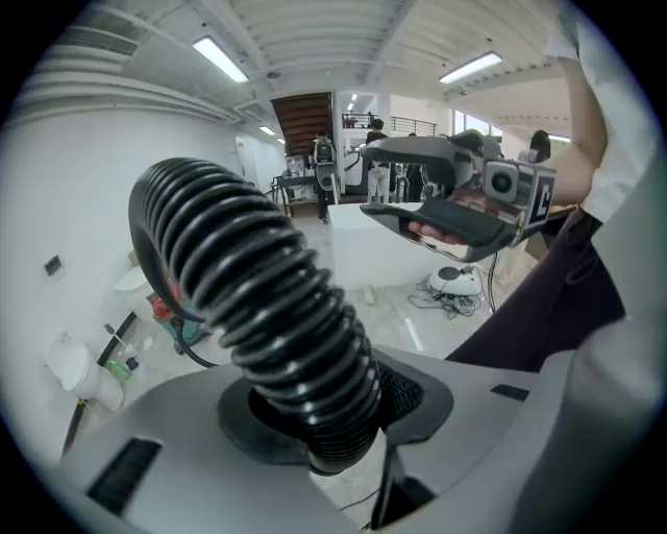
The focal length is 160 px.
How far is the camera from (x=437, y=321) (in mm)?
1020

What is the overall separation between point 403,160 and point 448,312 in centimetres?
137.2

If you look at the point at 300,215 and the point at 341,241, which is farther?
the point at 300,215

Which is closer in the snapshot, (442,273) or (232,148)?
(442,273)

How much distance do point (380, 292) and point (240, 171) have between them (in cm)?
473.9

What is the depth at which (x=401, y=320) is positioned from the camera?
3.481ft

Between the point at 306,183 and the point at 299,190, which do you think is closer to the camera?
the point at 306,183

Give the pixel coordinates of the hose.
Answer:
(261,313)

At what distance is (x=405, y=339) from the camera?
935 millimetres

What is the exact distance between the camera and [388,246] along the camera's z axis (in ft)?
3.78

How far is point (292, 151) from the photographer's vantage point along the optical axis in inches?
146.08

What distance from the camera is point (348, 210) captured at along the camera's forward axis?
4.650 feet

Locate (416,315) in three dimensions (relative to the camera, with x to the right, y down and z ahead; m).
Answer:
(0.639, 0.350, 1.087)

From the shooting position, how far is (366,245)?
3.741 ft

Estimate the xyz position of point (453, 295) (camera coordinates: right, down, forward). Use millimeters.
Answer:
(1009, 218, 1109)

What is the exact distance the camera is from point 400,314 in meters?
1.11

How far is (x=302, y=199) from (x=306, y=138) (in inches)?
73.64

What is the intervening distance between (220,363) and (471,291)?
1918mm
